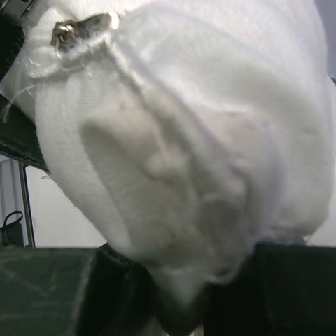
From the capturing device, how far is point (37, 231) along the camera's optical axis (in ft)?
1.987

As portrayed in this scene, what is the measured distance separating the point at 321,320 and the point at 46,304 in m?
0.029

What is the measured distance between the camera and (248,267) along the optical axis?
32 mm

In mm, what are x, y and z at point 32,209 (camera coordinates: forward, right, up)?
(639, -304, -94)

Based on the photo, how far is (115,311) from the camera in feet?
0.103

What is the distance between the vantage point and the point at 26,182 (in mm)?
683

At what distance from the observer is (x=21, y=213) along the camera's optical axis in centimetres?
63.2

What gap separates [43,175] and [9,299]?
2.354ft

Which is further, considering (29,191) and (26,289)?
(29,191)

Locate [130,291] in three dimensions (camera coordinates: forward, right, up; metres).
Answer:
(0.038, -0.005, -0.017)

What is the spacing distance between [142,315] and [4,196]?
72.2cm

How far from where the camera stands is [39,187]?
0.672 m

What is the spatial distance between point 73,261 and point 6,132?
4.87 inches

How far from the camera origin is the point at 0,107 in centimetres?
14.3

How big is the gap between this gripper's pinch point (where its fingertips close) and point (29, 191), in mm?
620

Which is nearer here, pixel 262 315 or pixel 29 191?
pixel 262 315

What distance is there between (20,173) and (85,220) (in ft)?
0.756

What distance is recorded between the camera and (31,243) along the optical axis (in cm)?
59.2

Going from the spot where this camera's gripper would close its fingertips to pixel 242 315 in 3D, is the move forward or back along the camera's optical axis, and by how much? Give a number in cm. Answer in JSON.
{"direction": "back", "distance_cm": 12.1}

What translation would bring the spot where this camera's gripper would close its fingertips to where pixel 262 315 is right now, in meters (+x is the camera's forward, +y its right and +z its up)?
(-0.121, 0.002, 0.002)

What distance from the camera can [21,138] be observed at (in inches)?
5.50

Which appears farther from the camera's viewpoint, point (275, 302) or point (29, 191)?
point (29, 191)

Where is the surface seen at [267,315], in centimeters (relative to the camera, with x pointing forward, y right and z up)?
(2.8, 1.1, -1.6)
